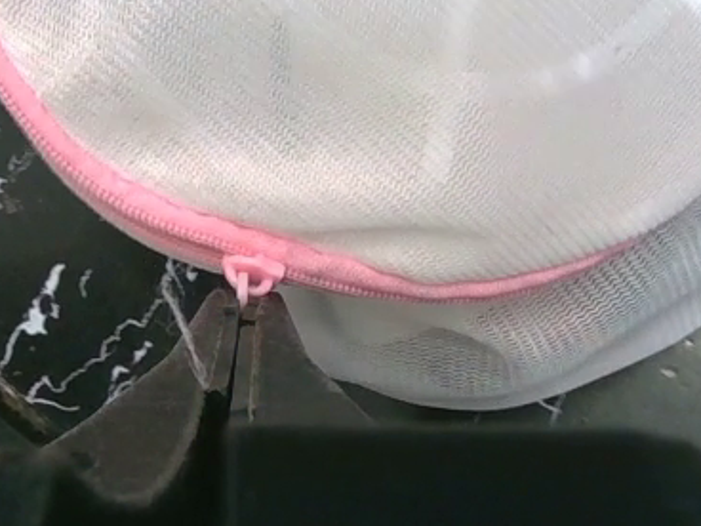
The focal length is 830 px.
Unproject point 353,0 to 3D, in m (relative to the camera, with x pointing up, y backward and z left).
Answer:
(0.043, -0.133, 0.000)

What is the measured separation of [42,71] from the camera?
0.453 feet

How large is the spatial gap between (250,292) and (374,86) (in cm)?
4.0

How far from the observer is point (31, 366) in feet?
0.906

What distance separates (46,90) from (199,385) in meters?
0.070

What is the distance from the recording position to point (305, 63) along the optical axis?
0.135 metres

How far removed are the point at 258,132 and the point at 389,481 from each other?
0.364 ft

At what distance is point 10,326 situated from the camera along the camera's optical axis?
0.281m

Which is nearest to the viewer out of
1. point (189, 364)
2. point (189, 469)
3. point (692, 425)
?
point (189, 469)

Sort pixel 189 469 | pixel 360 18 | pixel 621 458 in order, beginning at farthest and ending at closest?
1. pixel 360 18
2. pixel 189 469
3. pixel 621 458

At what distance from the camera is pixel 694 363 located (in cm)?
22.8

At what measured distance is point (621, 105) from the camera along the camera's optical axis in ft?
0.480

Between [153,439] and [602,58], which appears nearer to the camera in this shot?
[153,439]

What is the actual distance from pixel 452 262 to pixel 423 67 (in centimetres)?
3.5

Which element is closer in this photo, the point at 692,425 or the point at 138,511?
the point at 138,511

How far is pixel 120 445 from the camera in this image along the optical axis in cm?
7.8

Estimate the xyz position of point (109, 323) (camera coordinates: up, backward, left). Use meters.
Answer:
(-0.020, -0.271, 0.081)

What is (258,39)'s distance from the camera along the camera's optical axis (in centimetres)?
13.4

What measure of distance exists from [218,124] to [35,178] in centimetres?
17.4

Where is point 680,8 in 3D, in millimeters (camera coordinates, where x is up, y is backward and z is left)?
(43, -142, -56)

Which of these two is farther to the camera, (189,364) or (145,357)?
(145,357)

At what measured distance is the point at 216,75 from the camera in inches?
5.34

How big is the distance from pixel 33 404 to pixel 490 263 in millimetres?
187
